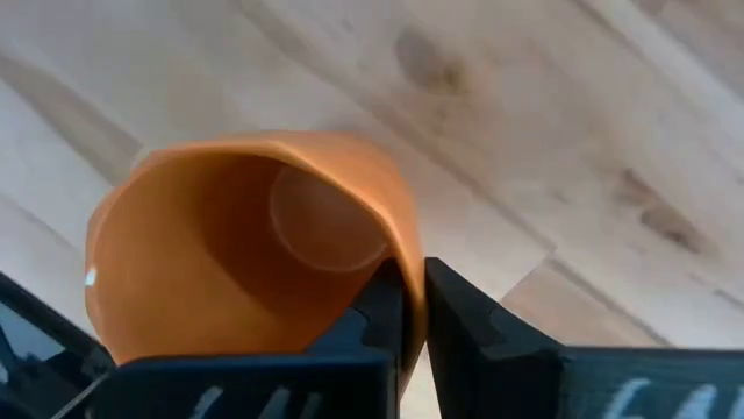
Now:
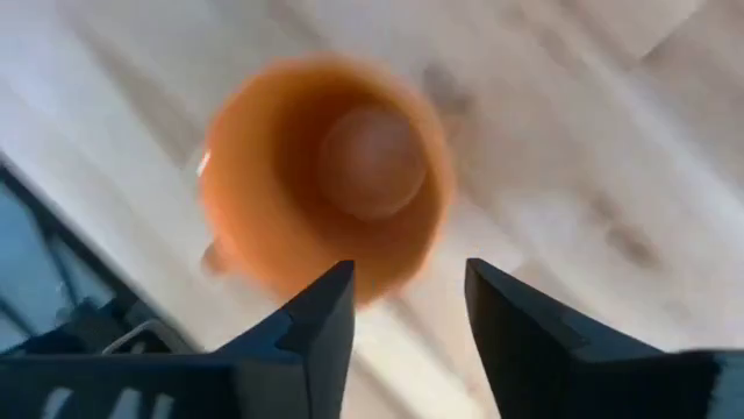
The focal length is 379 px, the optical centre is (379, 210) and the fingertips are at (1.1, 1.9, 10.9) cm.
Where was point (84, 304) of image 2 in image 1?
[27, 358]
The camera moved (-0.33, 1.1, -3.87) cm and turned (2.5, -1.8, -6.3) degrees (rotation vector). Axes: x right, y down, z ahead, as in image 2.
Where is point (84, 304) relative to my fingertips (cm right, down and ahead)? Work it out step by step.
Match in image 1: (27, 358)
Lens distortion: small
With the camera's turn undone = (27, 358) rotated by (-2.5, 1.8, 6.3) degrees = (29, 334)
Parallax in x = 29 - 84 = -55 px
Pixels from centre = 29 - 379 = -350 px
Depth = (focal length * move right - pixels from centre * move ahead) / parallax = (379 * (-0.33) - (-350) * (-3.87)) / (-55) = (-125.07 - 1354.5) / (-55) = -1479.57 / (-55) = 26.9 cm
Right of the camera ≈ -21.3 cm
Down from the camera ≈ 6.7 cm
From the fingertips = (right, down, depth) - fingertips = (-21.3, 6.7, 26.9) - (1.1, 1.9, 10.9) = (-22.4, 4.8, 16.0) cm
Between the fingers? no
